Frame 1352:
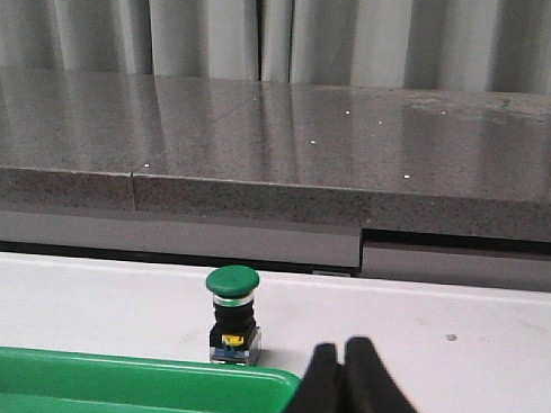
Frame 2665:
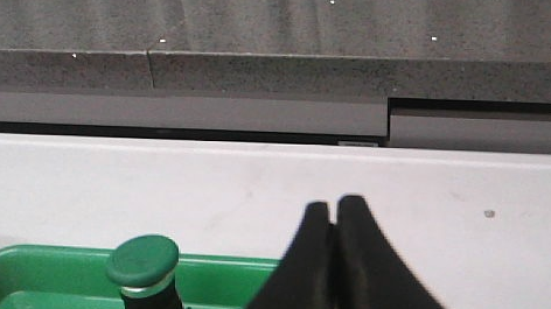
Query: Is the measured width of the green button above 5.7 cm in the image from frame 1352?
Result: no
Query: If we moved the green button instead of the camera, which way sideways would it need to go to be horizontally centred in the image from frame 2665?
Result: right
